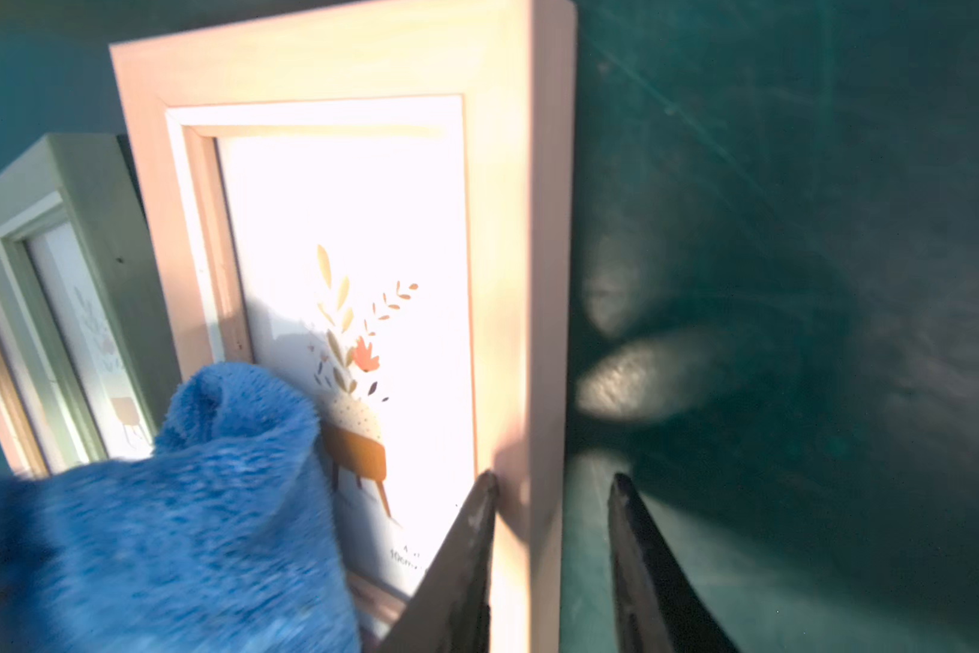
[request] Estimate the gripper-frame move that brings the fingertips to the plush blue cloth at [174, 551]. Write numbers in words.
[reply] Left by eight centimetres, down by one centimetre, back by one centimetre.
